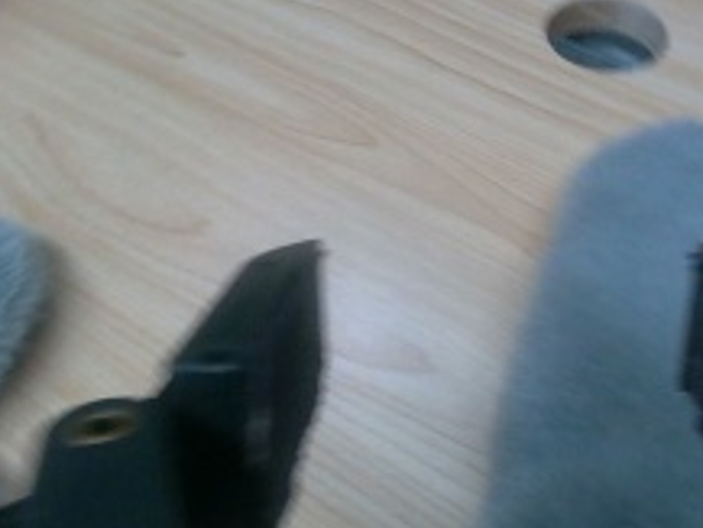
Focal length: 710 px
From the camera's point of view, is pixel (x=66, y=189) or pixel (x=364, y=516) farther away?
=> Of pixel (x=364, y=516) and pixel (x=66, y=189), the one farther from the camera is pixel (x=66, y=189).
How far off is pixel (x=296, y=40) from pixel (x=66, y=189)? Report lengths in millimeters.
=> The 3D distance between pixel (x=66, y=189) and pixel (x=296, y=40) comes to 109 millimetres.
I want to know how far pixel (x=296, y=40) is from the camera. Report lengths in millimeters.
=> The distance between the lens and pixel (x=296, y=40) is 299 millimetres.
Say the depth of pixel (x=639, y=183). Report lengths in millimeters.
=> Pixel (x=639, y=183) sits 203 millimetres from the camera.
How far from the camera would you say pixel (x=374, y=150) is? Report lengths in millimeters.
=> Pixel (x=374, y=150) is at a depth of 257 millimetres.
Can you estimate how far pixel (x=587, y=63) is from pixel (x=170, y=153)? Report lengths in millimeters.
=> The direct distance between pixel (x=170, y=153) and pixel (x=587, y=63) works out to 164 millimetres.
